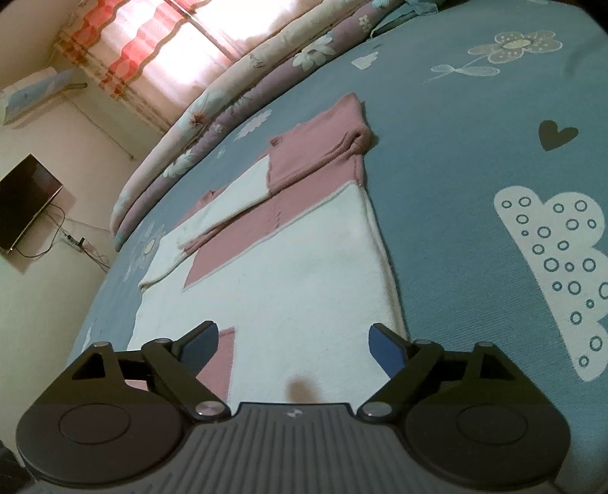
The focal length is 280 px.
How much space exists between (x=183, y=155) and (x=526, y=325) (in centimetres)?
121.3

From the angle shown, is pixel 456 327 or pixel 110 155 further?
pixel 110 155

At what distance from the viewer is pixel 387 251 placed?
19.0 centimetres

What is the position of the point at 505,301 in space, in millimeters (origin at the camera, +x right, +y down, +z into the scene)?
(110, 22, 116)

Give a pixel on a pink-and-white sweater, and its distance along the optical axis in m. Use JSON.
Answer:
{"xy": [288, 274], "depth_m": 0.241}

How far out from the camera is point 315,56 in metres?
0.75

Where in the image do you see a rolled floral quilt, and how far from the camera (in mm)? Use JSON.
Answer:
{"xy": [243, 95], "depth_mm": 887}

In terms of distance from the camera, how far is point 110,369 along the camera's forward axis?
62mm

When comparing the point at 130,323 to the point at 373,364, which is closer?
the point at 373,364

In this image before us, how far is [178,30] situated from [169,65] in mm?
352

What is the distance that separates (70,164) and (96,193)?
37.4 centimetres

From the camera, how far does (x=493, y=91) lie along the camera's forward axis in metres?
0.20

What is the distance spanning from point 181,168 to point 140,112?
1828mm

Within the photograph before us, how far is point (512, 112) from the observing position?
0.17 metres

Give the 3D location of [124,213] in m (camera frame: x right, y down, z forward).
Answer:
(-0.900, -0.245, 1.288)

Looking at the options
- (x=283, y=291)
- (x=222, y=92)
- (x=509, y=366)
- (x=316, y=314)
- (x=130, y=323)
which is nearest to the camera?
(x=509, y=366)

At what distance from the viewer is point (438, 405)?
2.03 inches

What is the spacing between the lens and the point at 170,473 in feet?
0.11

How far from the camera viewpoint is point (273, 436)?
0.05m

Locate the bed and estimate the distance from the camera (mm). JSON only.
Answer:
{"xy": [456, 125], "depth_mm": 210}
